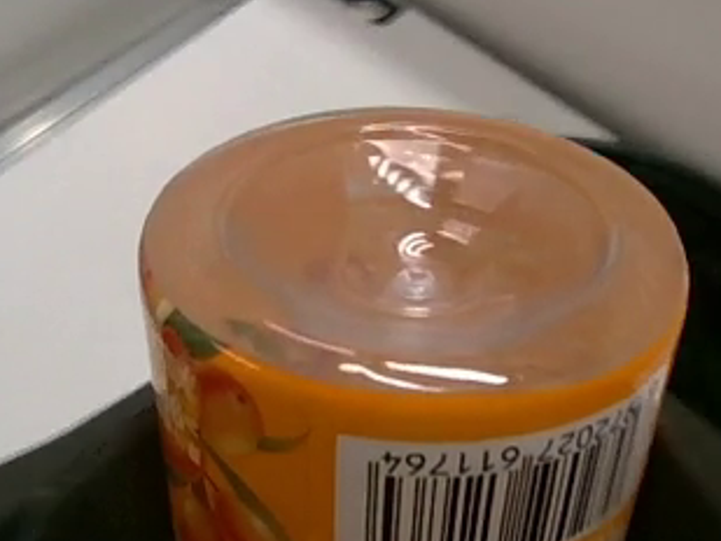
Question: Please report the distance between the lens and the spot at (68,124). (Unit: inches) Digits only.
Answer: 30.6

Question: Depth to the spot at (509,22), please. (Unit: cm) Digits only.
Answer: 75.5

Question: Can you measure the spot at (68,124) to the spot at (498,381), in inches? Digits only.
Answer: 29.2

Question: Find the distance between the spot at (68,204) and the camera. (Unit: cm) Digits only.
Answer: 73.4

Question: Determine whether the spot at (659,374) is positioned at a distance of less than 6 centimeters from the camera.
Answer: No.

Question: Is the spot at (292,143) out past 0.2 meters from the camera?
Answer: No.

